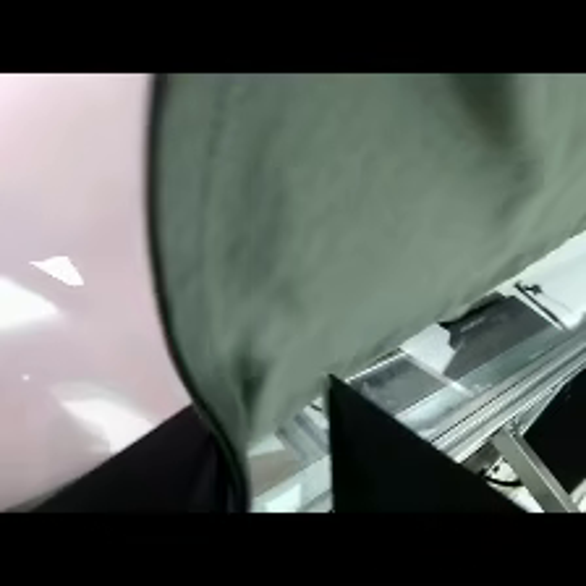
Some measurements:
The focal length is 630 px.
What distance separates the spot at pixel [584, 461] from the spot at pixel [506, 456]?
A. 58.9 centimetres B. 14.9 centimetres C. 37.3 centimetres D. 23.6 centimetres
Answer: B
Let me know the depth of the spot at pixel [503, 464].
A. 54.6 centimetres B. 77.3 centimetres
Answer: A
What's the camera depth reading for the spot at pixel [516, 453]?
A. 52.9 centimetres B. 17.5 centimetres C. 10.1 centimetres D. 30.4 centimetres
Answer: A
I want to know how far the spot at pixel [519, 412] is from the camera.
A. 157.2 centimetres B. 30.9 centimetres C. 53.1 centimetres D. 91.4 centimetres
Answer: C
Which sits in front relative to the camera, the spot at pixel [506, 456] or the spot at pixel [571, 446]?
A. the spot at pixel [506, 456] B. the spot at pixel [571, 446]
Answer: A
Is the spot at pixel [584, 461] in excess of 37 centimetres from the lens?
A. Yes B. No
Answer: A
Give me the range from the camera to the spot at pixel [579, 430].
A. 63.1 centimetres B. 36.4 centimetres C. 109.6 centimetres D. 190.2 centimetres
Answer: A
